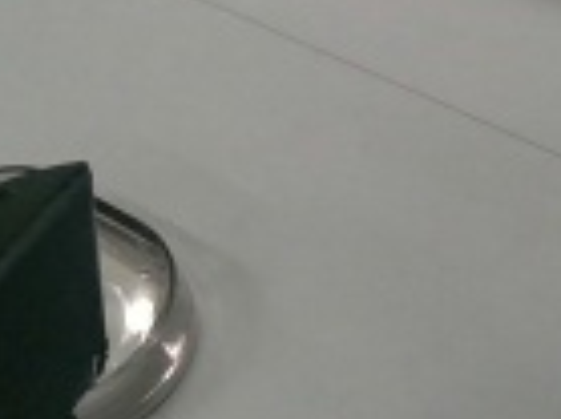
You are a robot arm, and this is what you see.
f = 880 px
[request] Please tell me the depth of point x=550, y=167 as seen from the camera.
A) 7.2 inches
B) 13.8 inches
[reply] A
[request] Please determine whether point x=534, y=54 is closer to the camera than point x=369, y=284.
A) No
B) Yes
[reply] A
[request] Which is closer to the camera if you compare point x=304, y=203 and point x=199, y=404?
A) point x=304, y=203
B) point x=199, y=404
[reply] B
